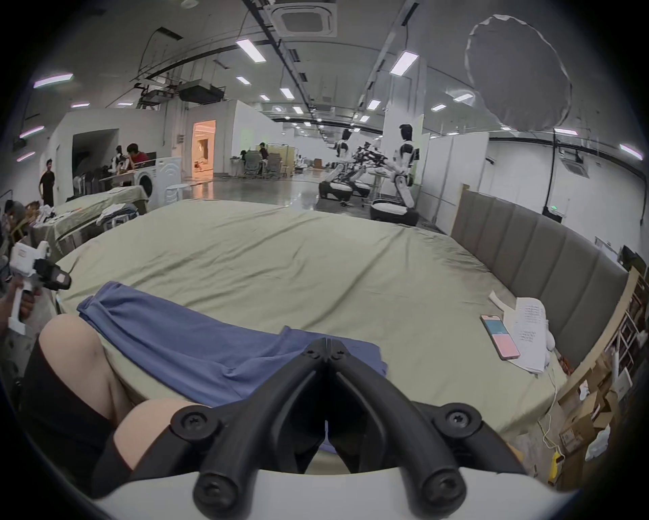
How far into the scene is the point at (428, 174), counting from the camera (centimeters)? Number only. 354.9
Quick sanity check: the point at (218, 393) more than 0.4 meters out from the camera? no
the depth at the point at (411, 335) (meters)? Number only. 0.361
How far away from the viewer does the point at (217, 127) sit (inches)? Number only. 217.1
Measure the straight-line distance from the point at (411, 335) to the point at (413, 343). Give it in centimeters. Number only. 2.0
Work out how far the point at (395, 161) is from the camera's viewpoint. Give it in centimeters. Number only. 243.5
